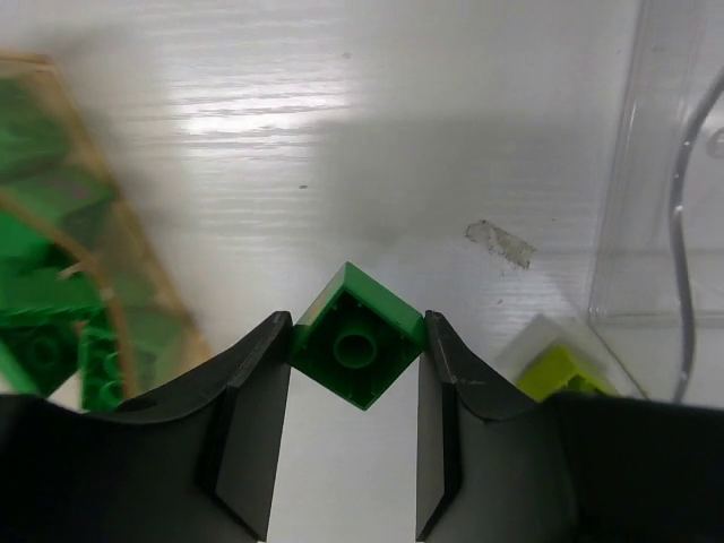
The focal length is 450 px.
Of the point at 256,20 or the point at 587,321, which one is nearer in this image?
the point at 256,20

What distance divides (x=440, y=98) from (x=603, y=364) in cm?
13.7

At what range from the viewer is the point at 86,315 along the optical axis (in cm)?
17.3

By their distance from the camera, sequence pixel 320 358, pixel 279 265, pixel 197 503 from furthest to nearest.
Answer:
pixel 279 265 → pixel 320 358 → pixel 197 503

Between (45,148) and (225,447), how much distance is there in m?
0.13

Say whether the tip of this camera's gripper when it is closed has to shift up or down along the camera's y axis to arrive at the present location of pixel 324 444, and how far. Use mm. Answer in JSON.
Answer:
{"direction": "down", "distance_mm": 69}

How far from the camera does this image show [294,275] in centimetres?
18.8

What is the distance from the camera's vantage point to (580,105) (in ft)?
0.51

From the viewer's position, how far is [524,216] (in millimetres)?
173

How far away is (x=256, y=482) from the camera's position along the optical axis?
10.5 centimetres

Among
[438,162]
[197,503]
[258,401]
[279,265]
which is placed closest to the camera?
[197,503]

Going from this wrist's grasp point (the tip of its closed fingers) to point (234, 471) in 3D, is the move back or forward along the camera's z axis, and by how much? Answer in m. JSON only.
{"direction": "back", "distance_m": 0.061}

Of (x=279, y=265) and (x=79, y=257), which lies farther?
(x=279, y=265)

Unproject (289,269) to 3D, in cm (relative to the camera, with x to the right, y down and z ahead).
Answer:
(-3.1, -0.2, 18.7)

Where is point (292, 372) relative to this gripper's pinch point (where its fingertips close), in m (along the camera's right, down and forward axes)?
(-0.027, 0.029, 0.060)

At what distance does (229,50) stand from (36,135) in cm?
7.1

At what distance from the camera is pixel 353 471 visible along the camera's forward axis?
0.23m

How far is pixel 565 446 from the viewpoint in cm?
3.4

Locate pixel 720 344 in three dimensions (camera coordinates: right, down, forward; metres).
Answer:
(0.156, 0.030, 0.191)

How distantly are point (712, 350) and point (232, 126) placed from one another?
22.2cm

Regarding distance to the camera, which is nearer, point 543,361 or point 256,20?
point 256,20

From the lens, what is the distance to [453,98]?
158 mm

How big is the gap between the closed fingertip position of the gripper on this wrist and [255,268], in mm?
58

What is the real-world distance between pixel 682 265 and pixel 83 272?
22.9 centimetres

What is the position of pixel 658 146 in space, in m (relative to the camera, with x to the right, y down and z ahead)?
(0.108, -0.047, 0.160)

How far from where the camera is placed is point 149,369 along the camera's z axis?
164 mm

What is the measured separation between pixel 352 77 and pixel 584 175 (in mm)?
93
